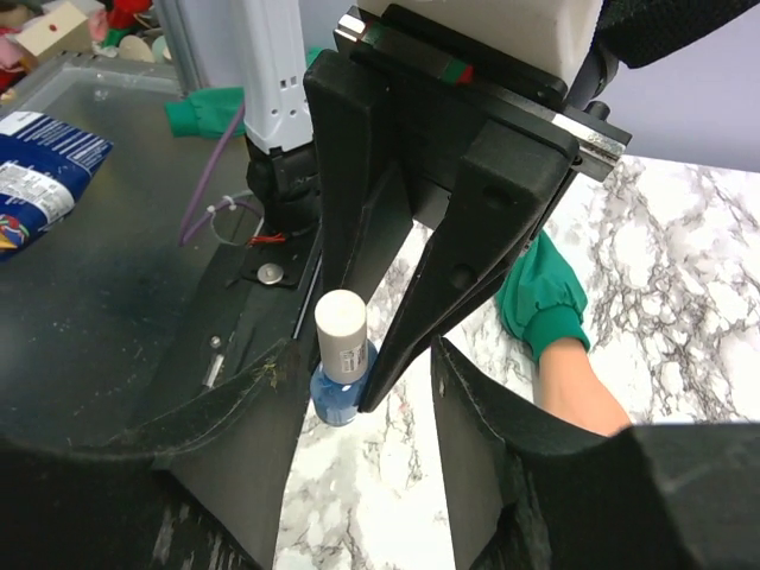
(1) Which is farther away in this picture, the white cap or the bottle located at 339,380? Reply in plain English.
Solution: I'd go with the bottle.
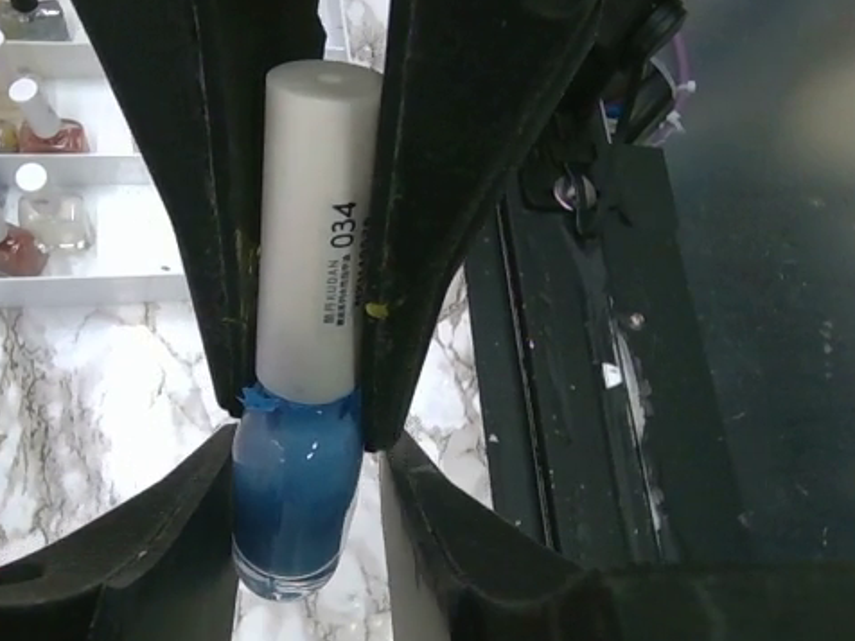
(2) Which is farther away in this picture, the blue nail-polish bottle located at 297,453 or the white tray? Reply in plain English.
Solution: I'd go with the white tray.
